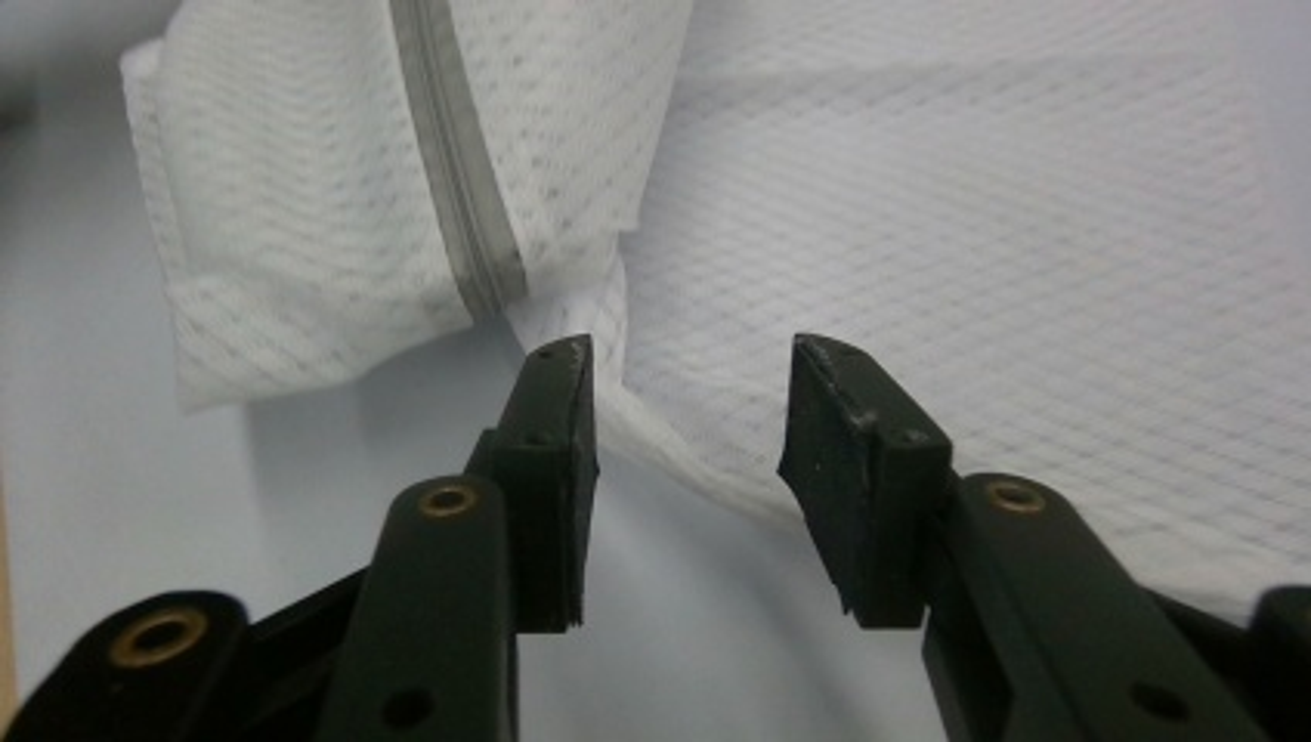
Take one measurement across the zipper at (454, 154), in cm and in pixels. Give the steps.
Physical span ~ 1.1 cm
Endpoints: (424, 163), (483, 146)
Apparent span = sqrt((483 - 424)**2 + (163 - 146)**2) = 61 px
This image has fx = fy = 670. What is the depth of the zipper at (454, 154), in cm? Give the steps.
Depth = focal length * physical span / apparent span = 670 * 1.1 / 61 = 12.1 cm
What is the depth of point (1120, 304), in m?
0.16
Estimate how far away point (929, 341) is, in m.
0.16
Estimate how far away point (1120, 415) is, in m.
0.14
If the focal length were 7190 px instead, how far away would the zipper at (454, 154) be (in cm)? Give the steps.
Depth = focal length * physical span / apparent span = 7190 * 1.1 / 61 = 129.7 cm
